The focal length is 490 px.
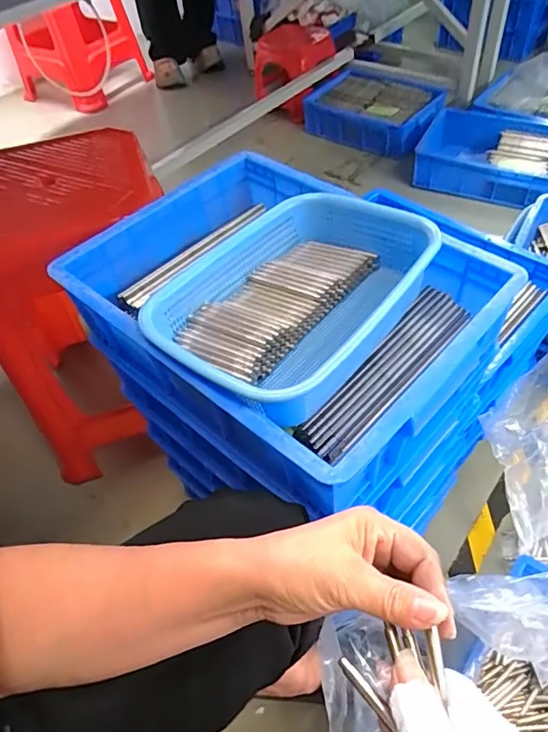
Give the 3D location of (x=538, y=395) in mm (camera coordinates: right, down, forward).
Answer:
(499, 57, 875)

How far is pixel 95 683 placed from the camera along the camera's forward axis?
32.4 cm

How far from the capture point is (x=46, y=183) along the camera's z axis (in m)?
0.738

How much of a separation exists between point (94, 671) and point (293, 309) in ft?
1.190

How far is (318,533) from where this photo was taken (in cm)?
28.8

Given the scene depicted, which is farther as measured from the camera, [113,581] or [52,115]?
[52,115]

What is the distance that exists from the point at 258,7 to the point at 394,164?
1220 millimetres

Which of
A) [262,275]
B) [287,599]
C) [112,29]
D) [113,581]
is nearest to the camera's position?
[287,599]

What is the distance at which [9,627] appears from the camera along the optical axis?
30.7cm

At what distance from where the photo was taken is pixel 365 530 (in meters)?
0.284

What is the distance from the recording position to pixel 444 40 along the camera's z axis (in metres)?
2.214

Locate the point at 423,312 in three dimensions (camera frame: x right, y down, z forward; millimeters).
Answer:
(166, -57, 528)

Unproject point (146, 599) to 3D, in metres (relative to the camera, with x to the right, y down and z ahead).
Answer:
(-0.077, 0.146, 0.298)

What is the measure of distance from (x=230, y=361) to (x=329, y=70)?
5.646ft

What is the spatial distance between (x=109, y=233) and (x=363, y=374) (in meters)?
0.325

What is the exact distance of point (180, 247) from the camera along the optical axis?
645 mm

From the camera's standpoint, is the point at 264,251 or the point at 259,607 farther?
the point at 264,251

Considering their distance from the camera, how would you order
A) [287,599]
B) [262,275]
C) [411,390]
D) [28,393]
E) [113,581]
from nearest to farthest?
[287,599], [113,581], [411,390], [262,275], [28,393]

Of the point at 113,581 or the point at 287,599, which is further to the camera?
the point at 113,581

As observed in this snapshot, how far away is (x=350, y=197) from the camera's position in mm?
560

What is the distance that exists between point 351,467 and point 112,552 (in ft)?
0.584

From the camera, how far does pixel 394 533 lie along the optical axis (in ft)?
0.924

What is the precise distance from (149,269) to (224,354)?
209 mm
